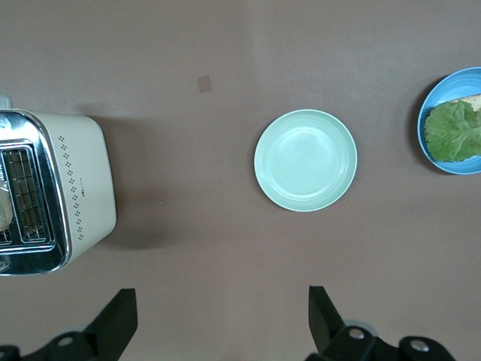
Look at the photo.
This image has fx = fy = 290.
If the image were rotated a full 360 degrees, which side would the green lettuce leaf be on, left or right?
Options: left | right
right
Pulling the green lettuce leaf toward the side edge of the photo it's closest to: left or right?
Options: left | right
right
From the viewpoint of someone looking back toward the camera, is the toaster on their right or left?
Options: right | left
right
